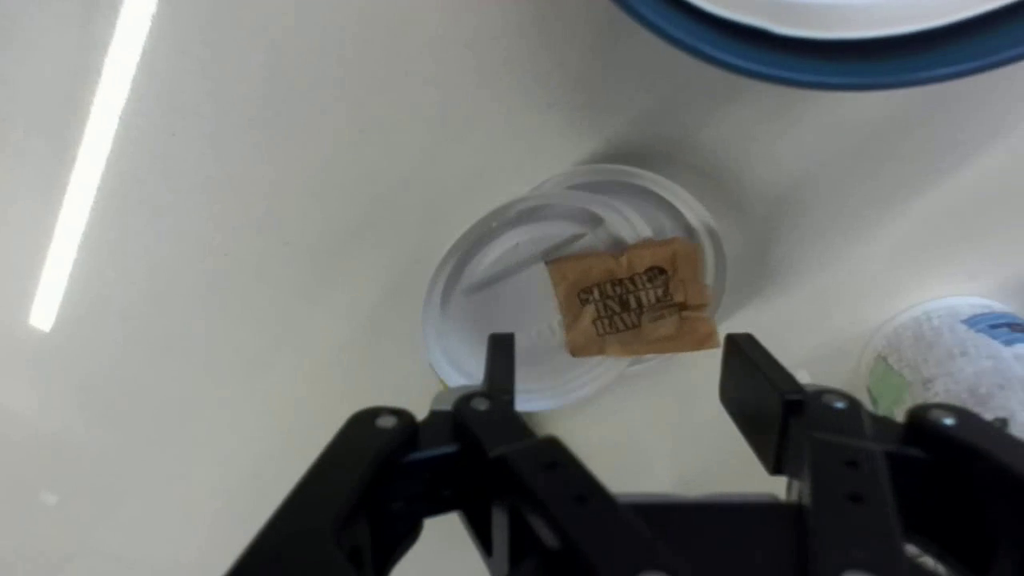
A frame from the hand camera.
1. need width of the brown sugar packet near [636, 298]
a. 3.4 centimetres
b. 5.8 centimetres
b. 5.8 centimetres
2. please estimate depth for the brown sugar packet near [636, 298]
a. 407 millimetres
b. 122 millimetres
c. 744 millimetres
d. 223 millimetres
d. 223 millimetres
